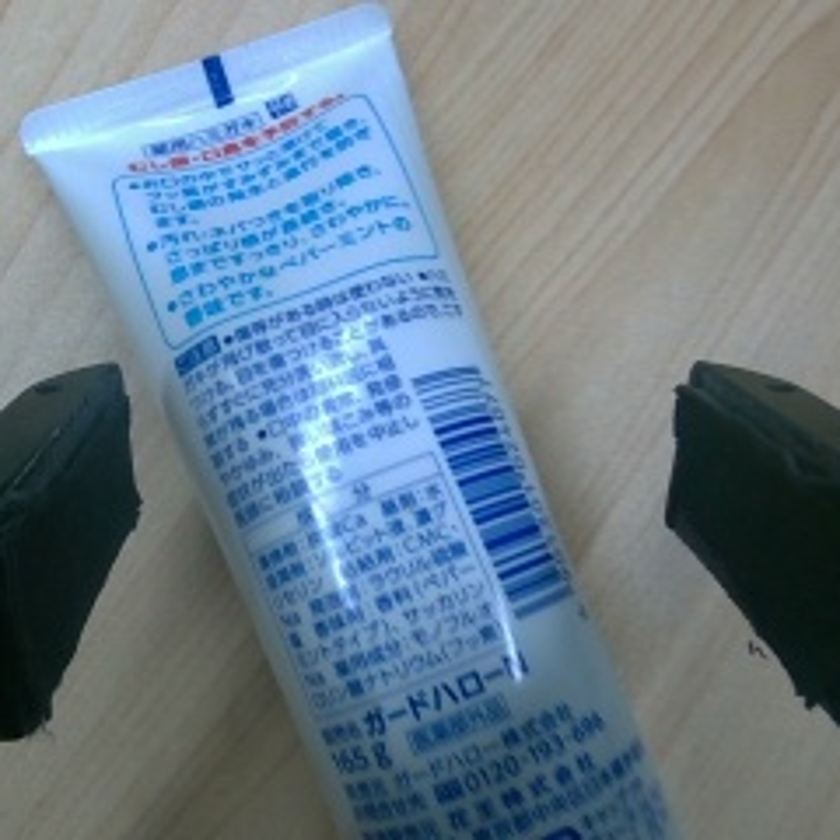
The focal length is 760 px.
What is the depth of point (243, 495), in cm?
9.5
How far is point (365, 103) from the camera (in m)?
0.112
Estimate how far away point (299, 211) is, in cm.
10.5
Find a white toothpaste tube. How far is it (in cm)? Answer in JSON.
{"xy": [236, 166], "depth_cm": 11.0}
